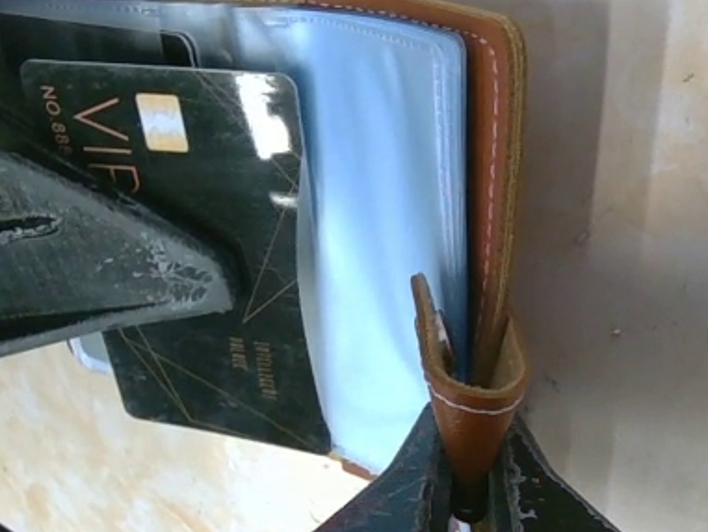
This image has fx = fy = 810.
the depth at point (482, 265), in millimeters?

130 mm

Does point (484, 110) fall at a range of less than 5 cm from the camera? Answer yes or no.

no

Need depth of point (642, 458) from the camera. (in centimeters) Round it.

13 cm

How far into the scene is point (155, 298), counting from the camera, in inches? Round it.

7 in

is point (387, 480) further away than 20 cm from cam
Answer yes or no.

no

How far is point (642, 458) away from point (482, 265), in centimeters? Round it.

5 cm

